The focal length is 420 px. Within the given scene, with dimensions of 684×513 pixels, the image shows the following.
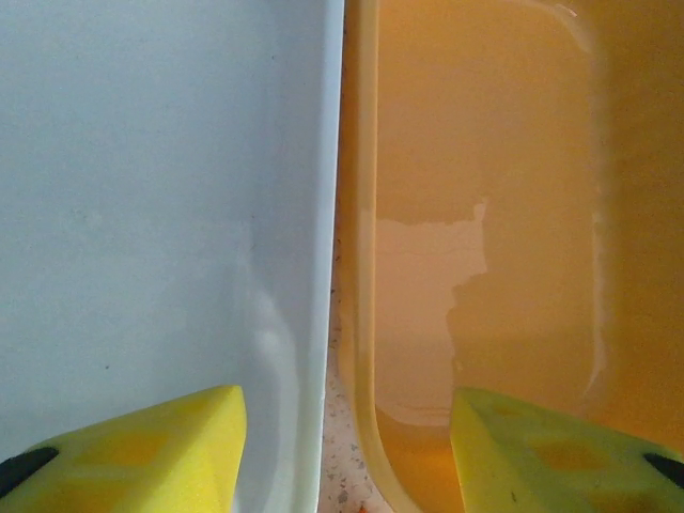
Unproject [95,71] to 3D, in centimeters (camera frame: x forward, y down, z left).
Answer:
(15.7, -7.1, 9.4)

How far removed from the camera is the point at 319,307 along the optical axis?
0.568 ft

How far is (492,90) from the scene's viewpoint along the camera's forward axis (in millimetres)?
201

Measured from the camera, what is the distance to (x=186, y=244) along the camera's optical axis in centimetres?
16.1

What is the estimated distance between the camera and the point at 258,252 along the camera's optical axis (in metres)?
0.168

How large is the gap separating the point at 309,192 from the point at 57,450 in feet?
0.421

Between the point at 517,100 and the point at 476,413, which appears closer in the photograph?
the point at 476,413

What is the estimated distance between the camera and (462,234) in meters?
0.191

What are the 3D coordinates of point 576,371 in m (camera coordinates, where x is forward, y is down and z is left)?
(0.198, 0.055, -0.112)

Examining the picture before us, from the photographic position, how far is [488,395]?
0.273 ft

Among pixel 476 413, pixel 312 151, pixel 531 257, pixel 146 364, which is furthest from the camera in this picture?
pixel 531 257

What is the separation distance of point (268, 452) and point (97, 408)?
6.5cm

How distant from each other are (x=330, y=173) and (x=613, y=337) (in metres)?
0.148

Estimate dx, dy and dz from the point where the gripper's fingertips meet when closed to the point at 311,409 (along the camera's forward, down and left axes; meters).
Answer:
(0.077, 0.029, 0.014)

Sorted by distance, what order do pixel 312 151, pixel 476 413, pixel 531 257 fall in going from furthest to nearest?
pixel 531 257 > pixel 312 151 > pixel 476 413

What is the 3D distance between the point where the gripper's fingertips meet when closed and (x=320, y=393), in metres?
0.082

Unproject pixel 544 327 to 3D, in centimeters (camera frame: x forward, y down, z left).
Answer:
(19.8, 3.4, -9.7)

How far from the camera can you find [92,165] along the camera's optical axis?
0.507 feet

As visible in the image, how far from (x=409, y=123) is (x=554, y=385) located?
0.141 metres

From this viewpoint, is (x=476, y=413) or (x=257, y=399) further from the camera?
(x=257, y=399)

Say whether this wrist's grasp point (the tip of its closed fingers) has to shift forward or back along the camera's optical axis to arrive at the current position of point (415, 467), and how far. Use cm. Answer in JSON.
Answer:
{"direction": "forward", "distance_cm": 5.8}

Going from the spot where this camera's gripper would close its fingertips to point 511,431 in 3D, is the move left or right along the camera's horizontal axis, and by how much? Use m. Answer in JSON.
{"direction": "right", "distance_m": 0.027}

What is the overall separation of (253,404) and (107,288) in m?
0.071

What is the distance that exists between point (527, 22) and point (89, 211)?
0.220 metres

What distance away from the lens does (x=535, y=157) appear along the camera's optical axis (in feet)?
0.669

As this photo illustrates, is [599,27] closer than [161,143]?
No

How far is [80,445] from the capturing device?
2.54 inches
